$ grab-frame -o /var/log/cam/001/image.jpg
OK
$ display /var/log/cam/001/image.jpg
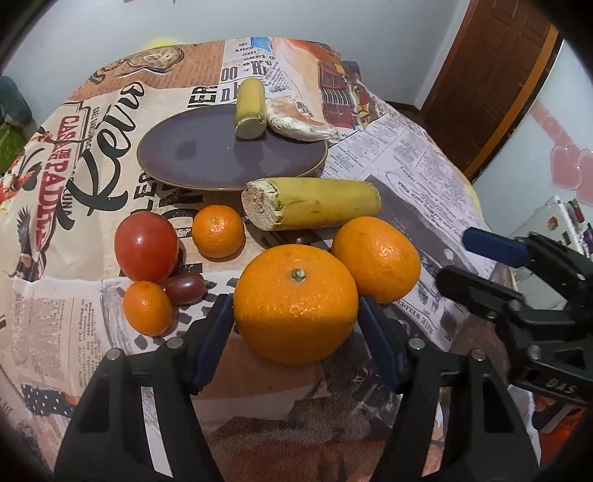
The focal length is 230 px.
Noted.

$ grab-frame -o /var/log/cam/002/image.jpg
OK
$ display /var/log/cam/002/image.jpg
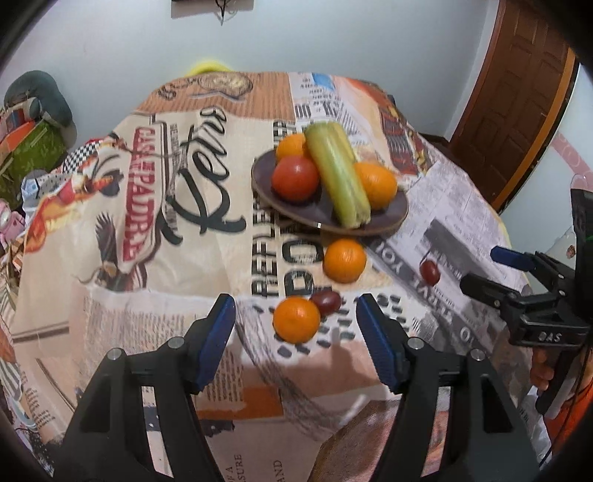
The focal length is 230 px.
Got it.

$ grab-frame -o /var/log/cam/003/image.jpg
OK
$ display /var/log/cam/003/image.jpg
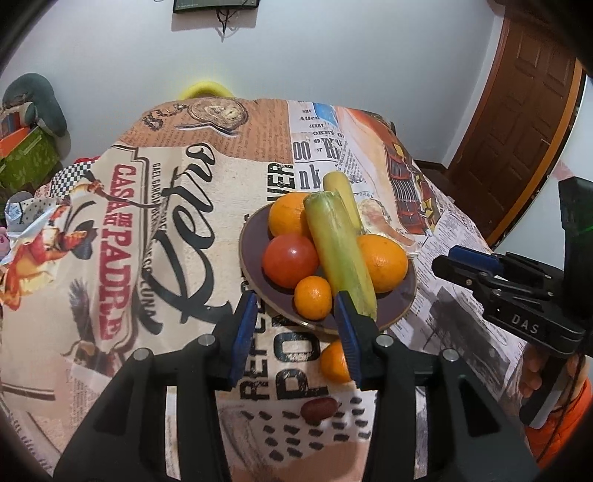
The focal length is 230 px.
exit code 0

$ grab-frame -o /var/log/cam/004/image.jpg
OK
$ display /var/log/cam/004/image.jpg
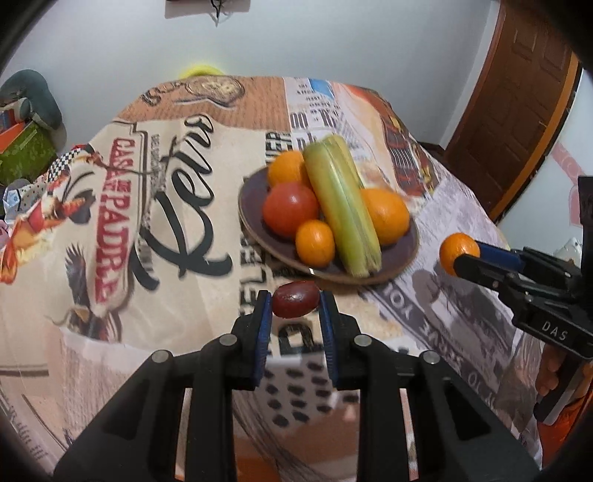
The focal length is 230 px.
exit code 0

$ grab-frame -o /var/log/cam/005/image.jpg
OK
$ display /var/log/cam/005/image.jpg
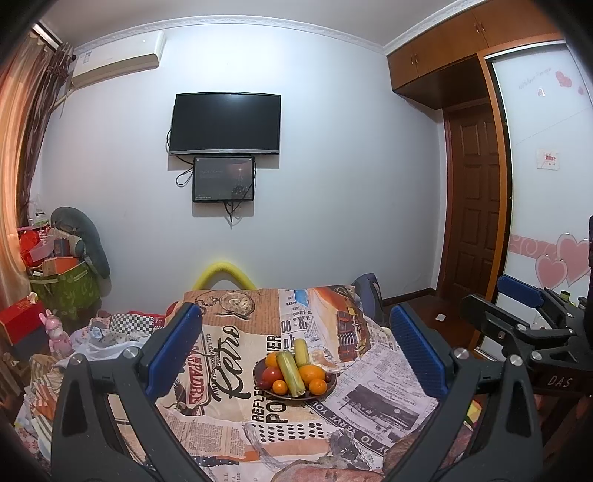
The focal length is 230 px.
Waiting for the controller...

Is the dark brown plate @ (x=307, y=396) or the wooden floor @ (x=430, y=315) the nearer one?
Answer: dark brown plate
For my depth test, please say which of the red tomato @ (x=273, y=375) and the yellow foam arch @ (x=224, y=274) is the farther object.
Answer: yellow foam arch
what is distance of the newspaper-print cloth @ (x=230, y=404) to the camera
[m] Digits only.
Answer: 0.37
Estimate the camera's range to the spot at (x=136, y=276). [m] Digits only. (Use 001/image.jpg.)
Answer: 0.11
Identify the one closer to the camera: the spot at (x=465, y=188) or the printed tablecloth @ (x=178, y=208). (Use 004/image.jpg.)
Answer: printed tablecloth @ (x=178, y=208)
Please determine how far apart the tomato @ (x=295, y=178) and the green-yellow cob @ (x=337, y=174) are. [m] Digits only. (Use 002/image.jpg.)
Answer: 0.04
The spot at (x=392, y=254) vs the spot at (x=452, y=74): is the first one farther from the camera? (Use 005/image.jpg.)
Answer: Yes
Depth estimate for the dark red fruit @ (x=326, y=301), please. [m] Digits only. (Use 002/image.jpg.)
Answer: 0.17
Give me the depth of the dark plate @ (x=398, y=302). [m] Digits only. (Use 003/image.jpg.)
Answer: 0.20
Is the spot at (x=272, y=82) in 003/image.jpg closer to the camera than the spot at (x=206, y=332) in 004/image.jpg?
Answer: No
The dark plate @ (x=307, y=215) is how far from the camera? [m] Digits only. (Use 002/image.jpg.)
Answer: 0.22
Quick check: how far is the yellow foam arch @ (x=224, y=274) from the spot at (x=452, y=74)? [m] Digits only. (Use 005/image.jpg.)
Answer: 2.30
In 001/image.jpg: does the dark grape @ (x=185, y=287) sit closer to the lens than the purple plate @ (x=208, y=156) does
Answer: Yes
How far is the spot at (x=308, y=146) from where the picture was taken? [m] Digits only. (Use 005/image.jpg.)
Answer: 1.54
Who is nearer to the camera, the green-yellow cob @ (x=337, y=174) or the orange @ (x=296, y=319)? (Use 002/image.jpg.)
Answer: orange
